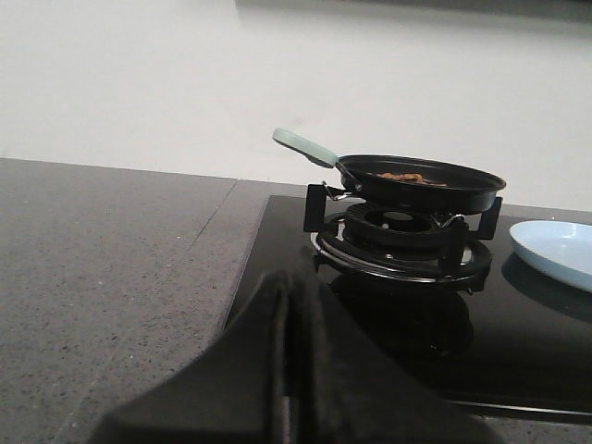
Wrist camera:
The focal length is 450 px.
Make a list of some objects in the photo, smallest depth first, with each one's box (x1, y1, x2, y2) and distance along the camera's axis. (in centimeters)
black frying pan: [273, 129, 505, 215]; 38.3 cm
brown food: [376, 172, 447, 186]; 45.6 cm
black gas stove: [229, 185, 592, 424]; 46.0 cm
white plate: [510, 220, 592, 292]; 51.0 cm

